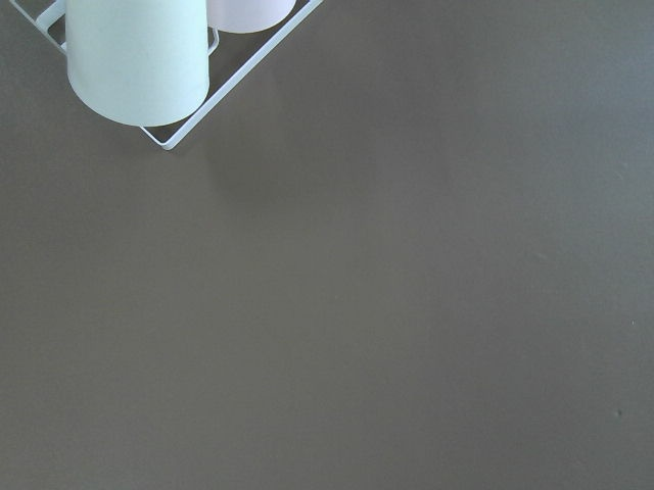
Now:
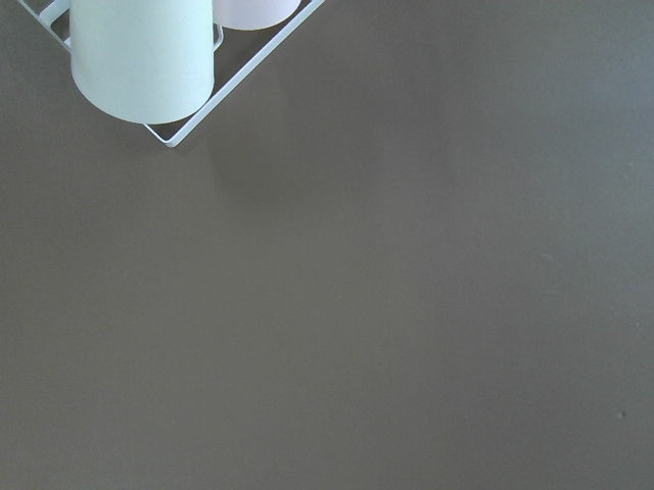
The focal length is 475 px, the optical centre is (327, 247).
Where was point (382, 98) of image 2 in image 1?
[377, 100]
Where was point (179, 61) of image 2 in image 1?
[174, 64]
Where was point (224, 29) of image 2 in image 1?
[219, 32]
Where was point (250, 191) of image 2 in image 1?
[247, 193]
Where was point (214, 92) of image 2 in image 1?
[209, 95]
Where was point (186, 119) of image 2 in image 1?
[182, 122]
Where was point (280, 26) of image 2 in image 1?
[276, 28]
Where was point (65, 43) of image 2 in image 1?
[62, 47]
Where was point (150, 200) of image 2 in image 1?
[147, 202]
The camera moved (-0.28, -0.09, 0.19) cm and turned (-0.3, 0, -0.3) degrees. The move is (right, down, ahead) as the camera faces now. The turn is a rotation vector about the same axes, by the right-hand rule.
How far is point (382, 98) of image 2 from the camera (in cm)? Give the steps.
Match in image 1: (377, 100)
Lens distortion: small
Corrected for the turn = (377, 100) rotated by (0.3, 0, 0.3) degrees = (378, 98)
Disparity in x = 378 - 382 = -4 px, too small to triangulate
Estimated depth: about 36.4 cm
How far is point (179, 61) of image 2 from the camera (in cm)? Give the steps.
Match in image 1: (174, 64)
Lens distortion: small
Corrected for the turn = (174, 64) rotated by (0.3, 0, 0.3) degrees = (175, 60)
Disparity in x = 175 - 179 = -4 px, too small to triangulate
Estimated depth: about 24.1 cm
